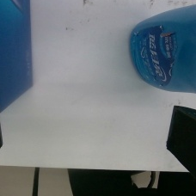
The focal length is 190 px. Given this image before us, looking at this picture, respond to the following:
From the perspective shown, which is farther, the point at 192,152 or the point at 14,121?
the point at 14,121

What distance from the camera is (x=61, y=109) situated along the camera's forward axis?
285 millimetres

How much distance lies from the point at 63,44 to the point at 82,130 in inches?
5.34

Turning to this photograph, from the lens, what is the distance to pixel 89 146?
307 mm

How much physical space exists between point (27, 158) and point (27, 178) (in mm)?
935

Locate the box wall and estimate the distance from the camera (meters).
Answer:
(5,44), 0.142 meters

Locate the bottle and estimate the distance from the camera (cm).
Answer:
[193, 51], 14.4 cm

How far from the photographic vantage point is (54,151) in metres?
0.299

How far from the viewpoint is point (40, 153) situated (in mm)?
296

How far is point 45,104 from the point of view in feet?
0.915

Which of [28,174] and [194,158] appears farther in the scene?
[28,174]

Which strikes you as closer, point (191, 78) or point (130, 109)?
point (191, 78)

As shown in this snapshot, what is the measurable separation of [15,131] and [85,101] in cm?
12.2

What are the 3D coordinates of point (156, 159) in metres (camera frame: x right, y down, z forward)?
(0.096, 0.103, 0.332)

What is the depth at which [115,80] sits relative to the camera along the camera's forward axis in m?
0.288

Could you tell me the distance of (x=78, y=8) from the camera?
0.256 metres

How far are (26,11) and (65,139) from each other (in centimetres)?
19.5

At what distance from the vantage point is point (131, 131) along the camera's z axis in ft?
1.027

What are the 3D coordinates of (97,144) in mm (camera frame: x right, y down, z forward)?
(-2, 75, 308)
